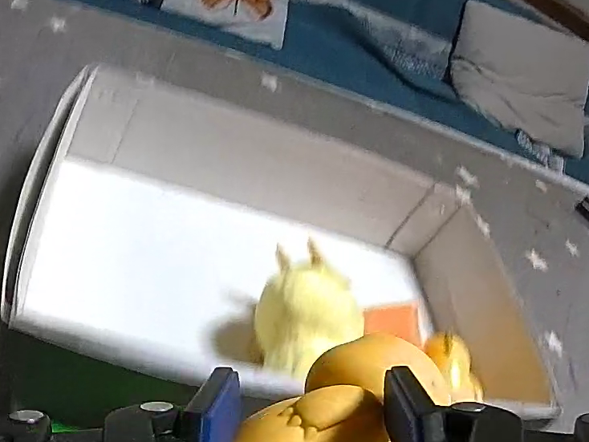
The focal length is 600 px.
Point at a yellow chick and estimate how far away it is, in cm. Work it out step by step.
Location: (306, 310)
Edge pixels: (256, 340), (341, 275)
Span in the image = √((341 - 256)² + (340 - 275)²) = 107 px
True span ≈ 5.4 cm
Distance = focal length × true span / span in the image = 600 × 5.4 / 107 = 30.3 cm
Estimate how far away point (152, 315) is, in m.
0.30
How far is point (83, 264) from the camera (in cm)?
30.4
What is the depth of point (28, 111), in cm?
38.1
